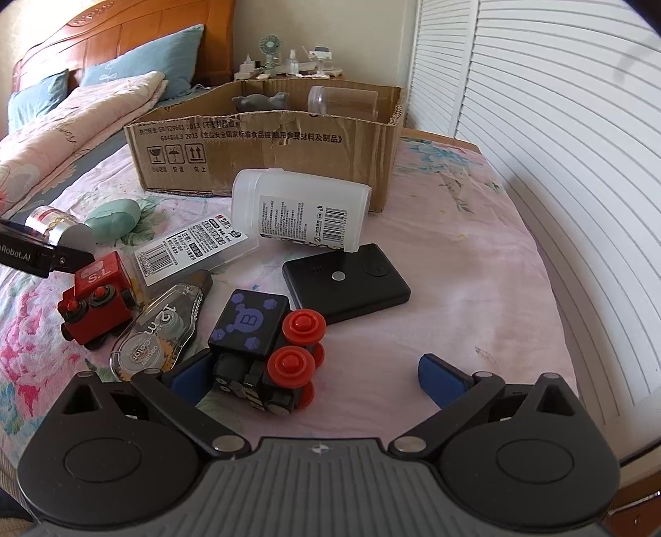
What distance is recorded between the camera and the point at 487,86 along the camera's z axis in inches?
19.28

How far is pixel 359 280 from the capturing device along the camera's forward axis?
184mm

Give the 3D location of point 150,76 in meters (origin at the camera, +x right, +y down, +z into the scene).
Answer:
(-0.651, -0.792, 0.844)

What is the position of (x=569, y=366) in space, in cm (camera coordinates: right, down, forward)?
(16.1, 5.3, 14.6)

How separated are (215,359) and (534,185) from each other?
1.658ft

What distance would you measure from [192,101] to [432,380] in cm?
38.6

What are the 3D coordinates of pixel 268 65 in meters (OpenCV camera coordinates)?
(-0.231, -0.957, 1.094)

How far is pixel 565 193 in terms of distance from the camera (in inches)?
12.36

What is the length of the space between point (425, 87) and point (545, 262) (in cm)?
99.9

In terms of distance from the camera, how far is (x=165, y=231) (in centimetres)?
22.9

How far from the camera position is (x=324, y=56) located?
101.3cm

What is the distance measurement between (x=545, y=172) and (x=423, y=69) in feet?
3.21

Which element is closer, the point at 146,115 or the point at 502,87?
the point at 146,115

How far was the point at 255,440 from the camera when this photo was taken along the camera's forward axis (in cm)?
12.2

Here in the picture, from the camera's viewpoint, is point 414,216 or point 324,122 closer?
point 324,122

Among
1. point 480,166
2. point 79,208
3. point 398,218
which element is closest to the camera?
point 398,218

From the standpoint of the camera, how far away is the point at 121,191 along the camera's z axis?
0.28m

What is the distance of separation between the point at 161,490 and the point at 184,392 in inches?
2.43

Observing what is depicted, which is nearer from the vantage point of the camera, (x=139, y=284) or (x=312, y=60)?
(x=139, y=284)

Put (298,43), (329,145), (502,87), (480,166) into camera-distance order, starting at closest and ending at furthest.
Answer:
(329,145)
(480,166)
(502,87)
(298,43)

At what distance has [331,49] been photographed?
116.8 centimetres

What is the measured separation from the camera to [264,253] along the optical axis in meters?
0.21

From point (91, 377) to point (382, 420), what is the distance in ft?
0.39
